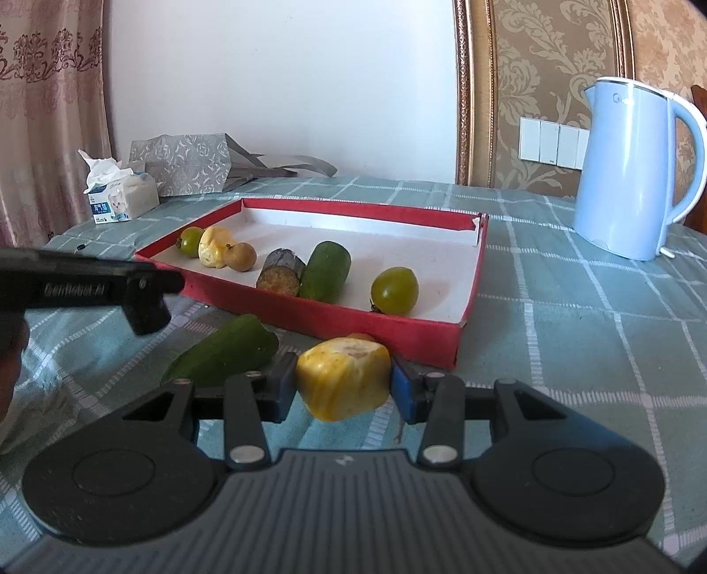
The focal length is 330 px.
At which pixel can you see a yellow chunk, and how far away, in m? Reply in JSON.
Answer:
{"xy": [343, 380], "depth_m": 0.106}

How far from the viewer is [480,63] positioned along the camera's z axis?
0.505 meters

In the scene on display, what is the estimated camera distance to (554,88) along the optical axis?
479 millimetres

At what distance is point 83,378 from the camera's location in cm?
18.5

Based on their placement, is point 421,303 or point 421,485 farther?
point 421,303

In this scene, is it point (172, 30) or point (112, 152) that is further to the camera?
point (112, 152)

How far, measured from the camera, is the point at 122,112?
0.941 m

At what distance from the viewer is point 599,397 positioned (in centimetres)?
15.2

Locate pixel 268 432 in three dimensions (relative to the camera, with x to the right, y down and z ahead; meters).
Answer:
(-0.039, 0.081, 0.160)

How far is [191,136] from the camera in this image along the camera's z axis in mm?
555

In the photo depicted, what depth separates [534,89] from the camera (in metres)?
0.497

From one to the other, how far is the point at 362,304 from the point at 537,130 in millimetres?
572

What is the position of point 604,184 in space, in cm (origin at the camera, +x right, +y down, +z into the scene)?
(34.1, -12.5, 31.5)

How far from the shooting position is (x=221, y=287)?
239 mm

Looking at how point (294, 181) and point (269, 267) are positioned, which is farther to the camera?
point (294, 181)

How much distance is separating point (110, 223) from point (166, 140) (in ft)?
0.688

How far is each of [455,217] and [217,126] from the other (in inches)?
32.44

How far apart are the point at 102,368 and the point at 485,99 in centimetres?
72.0
